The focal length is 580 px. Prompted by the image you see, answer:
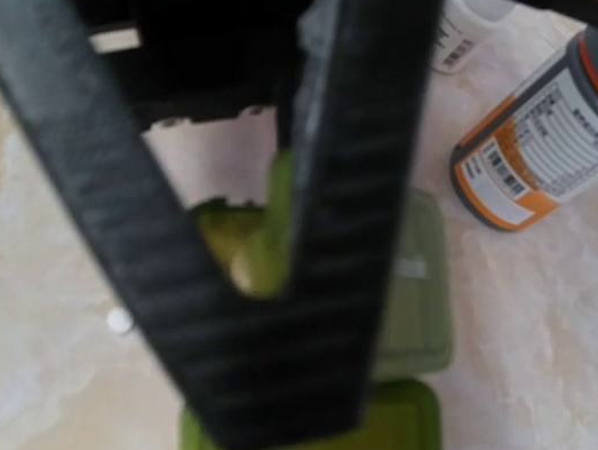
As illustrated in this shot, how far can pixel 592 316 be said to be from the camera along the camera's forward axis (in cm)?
27.1

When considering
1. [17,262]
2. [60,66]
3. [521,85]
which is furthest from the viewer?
[521,85]

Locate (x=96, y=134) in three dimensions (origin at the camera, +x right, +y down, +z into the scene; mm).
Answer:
(-17, -8, 48)

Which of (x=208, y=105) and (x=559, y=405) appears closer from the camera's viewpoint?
(x=208, y=105)

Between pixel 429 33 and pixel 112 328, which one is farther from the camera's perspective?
pixel 112 328

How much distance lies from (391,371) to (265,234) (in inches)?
1.14

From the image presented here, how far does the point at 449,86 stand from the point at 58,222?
20.5cm

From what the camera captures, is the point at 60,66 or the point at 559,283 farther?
the point at 559,283

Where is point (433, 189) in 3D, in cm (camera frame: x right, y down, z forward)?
(6.2, -1.6, 26.3)

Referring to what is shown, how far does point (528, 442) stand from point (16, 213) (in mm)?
220

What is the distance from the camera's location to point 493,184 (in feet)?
0.804

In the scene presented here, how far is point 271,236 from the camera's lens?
92mm

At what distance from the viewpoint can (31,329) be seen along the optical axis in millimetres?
178

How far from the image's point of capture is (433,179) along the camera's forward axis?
0.266 meters

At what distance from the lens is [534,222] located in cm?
28.1

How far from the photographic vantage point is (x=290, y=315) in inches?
2.07

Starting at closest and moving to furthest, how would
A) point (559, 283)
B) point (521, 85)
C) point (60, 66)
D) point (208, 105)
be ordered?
point (60, 66) → point (208, 105) → point (521, 85) → point (559, 283)

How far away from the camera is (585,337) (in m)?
0.264

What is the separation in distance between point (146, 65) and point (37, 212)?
101 millimetres

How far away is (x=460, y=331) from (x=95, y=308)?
0.476 feet

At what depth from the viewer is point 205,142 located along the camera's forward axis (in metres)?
0.229

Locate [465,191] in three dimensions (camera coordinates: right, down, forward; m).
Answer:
(0.076, -0.015, 0.260)

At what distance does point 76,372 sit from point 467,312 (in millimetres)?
158
